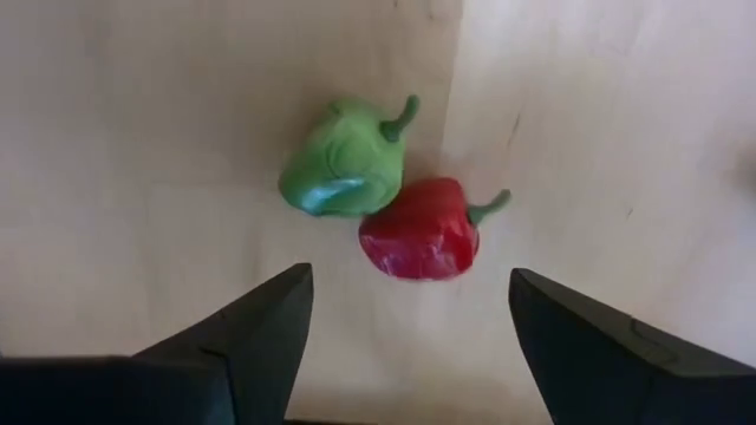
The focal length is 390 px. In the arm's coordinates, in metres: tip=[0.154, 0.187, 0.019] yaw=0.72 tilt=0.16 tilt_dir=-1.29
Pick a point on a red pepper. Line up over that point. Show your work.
Red pepper: at (424, 230)
Spot straight below the gripper: (416, 268)
Gap right in the image: about 0.002 m
Gap up in the image: about 0.013 m
Image right, in the arm's axes = (cos(yaw), sin(yaw)) = (cos(0.72), sin(0.72)) = (0.752, 0.659)
Image up, in the arm's axes = (-sin(yaw), cos(yaw)) = (-0.659, 0.752)
Move = gap right * image right + gap up * image up = 0.002 * (0.752, 0.659) + 0.013 * (-0.659, 0.752) = (-0.007, 0.011) m
New position = tip + move = (0.154, 0.187) + (-0.007, 0.011) = (0.147, 0.198) m
Length of the move = sqrt((-0.007)^2 + 0.011^2) = 0.013 m
Lined up before the move (within 0.02 m)? 0.013 < 0.02, so yes
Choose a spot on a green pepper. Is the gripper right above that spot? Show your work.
Green pepper: at (344, 159)
Spot straight below the gripper: (416, 268)
Gap right in the image: about -0.020 m
Gap up in the image: about 0.035 m
Image right, in the arm's axes = (cos(yaw), sin(yaw)) = (cos(0.72), sin(0.72)) = (0.752, 0.659)
Image up, in the arm's axes = (-sin(yaw), cos(yaw)) = (-0.659, 0.752)
Move = gap right * image right + gap up * image up = -0.020 * (0.752, 0.659) + 0.035 * (-0.659, 0.752) = (-0.038, 0.013) m
New position = tip + move = (0.154, 0.187) + (-0.038, 0.013) = (0.116, 0.200) m
Length of the move = sqrt((-0.038)^2 + 0.013^2) = 0.040 m
Lined up (within 0.02 m)? 0.040 >= 0.02, so no
